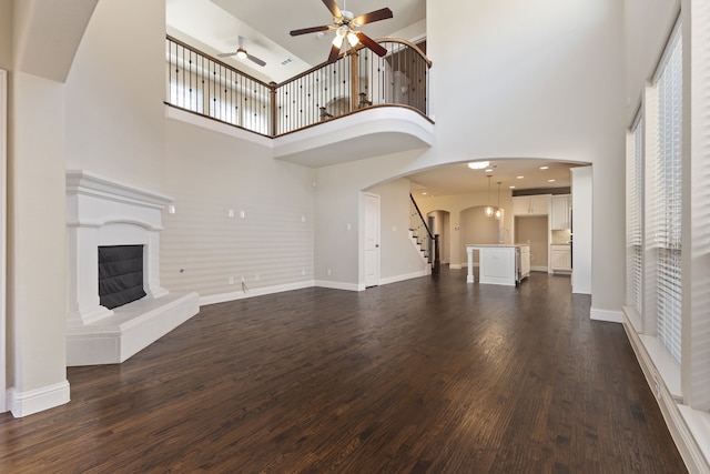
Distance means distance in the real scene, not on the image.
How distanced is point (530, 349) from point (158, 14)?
6382 millimetres

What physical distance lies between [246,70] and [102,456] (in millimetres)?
9831

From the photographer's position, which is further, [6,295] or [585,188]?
[585,188]

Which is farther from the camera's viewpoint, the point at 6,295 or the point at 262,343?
the point at 262,343

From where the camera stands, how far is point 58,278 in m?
2.12

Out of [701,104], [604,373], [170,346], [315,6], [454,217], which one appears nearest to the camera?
[701,104]

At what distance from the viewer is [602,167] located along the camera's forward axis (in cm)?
434

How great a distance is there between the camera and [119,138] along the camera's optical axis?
3.71m

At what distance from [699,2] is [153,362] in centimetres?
446

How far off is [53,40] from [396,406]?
3.10 meters

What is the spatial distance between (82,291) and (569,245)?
11.5m

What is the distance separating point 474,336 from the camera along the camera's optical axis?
3533mm

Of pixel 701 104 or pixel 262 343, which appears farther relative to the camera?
pixel 262 343

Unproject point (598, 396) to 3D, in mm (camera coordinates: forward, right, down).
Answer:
(2205, 1710, 1122)

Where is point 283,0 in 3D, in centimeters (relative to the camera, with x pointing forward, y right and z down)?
(658, -150, -495)

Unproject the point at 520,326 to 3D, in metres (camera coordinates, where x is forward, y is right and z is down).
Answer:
(3.94, 2.08, 1.13)

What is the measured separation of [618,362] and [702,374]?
4.89 feet

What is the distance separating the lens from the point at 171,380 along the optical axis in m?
2.50

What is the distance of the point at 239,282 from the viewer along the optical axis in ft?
19.3

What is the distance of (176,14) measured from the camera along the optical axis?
6.91 meters

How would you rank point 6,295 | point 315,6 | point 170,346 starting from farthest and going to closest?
point 315,6
point 170,346
point 6,295

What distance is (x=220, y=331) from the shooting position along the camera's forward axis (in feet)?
12.5

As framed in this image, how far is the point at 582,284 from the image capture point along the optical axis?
6.23 meters
